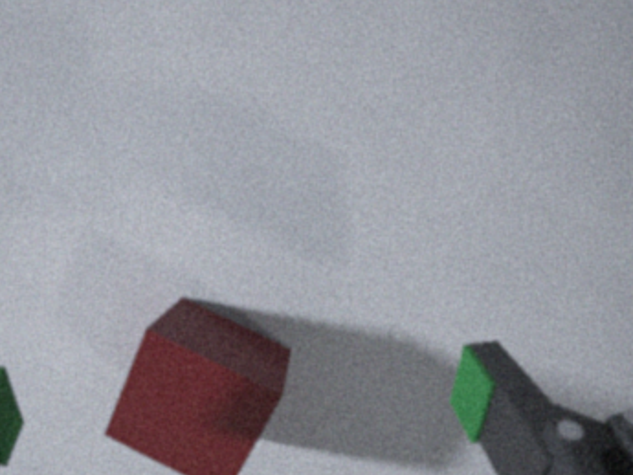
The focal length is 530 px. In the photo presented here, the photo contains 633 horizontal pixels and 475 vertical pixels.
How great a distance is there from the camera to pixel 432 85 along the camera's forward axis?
0.460 ft

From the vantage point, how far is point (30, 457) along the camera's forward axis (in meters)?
0.155

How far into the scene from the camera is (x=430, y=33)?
13.8 centimetres

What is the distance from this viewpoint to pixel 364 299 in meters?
0.147

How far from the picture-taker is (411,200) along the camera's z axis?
0.472 feet

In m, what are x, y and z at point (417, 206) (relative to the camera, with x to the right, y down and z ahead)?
(0.028, -0.009, 0.144)

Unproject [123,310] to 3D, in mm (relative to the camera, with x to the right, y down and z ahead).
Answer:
(-57, 22, 148)

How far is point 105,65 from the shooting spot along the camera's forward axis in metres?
0.140

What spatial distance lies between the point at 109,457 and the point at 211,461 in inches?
2.33

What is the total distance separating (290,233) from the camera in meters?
0.145

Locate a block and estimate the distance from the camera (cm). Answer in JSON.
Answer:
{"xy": [199, 395], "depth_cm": 11.6}

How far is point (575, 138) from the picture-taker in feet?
0.463
